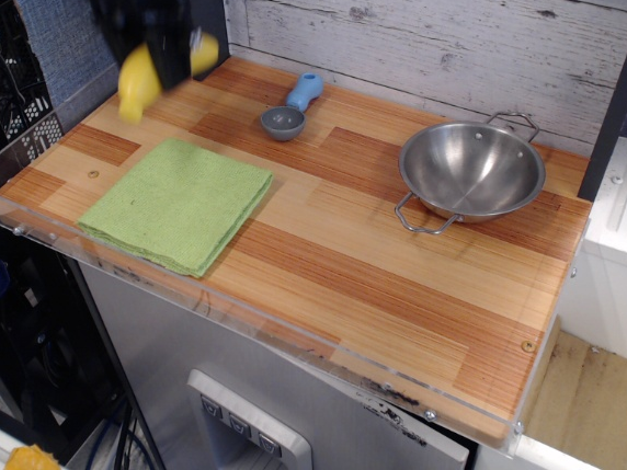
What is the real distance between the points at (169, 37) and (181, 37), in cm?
1.3
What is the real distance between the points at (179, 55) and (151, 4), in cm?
4.6
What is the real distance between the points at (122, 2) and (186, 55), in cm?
5.6
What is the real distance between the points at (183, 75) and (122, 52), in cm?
4.7
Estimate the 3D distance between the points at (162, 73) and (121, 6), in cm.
5.2
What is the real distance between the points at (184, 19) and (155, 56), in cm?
3.8
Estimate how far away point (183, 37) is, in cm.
44.5
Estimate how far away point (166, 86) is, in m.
0.478
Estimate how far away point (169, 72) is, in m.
0.469
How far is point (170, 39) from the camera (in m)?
0.455
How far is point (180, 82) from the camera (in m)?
0.489
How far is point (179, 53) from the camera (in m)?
0.480
